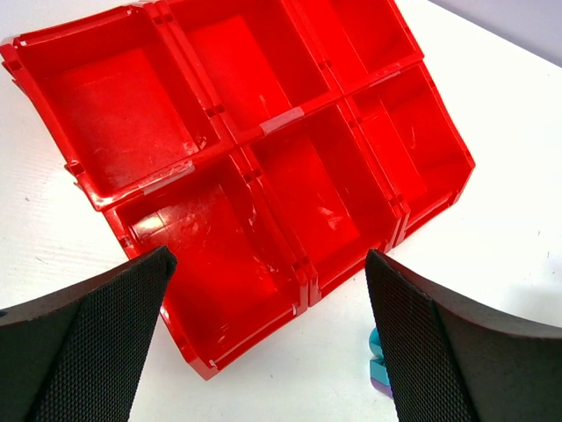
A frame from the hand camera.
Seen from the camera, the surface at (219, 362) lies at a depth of 309 millimeters.
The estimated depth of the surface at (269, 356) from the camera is 364 millimeters.
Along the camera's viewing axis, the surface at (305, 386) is 373 millimeters out.
